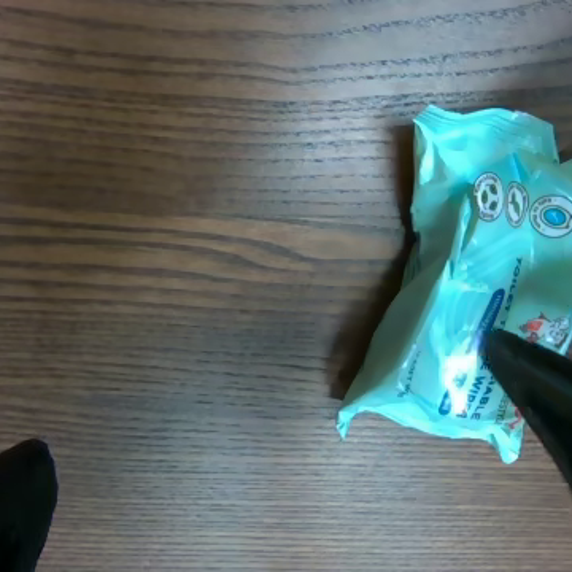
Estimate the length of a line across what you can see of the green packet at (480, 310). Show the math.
Physical size ≈ 11.3 cm
Opposite edges: (448, 435), (531, 116)
Size in the image = √((531 - 448)² + (435 - 116)²) = 330 px
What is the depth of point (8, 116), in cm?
16.8
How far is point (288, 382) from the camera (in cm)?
20.7
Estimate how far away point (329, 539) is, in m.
0.23
